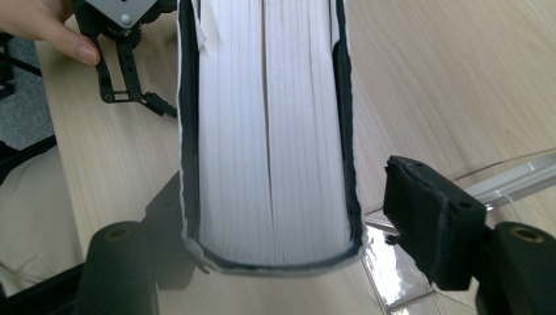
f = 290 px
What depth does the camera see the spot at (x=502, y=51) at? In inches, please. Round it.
11 in.
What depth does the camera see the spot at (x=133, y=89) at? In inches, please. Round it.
10 in.
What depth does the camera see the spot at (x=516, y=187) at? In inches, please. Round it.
10 in.
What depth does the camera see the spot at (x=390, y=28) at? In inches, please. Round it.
12 in.
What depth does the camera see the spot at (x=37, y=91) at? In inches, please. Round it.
39 in.
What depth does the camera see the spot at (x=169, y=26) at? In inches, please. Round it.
12 in.
